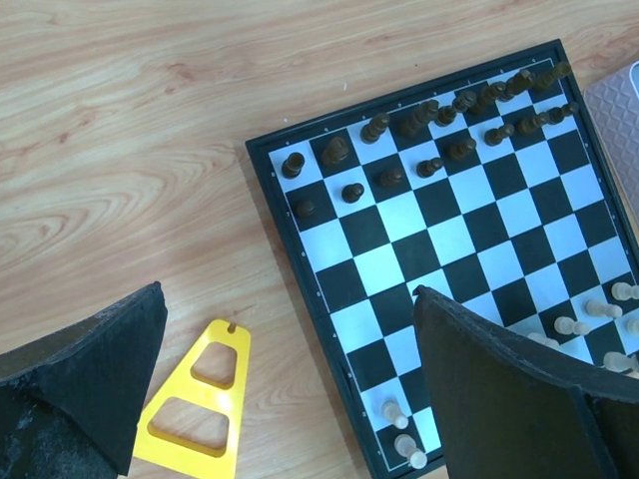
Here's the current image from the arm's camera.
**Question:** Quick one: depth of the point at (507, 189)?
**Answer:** 400 mm

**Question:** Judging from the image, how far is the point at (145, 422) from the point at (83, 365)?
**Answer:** 285 mm

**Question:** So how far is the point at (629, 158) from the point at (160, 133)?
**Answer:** 438 mm

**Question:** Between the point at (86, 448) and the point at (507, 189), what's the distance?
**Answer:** 392 mm

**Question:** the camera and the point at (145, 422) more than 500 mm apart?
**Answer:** no

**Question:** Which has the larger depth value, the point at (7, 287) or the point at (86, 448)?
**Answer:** the point at (7, 287)

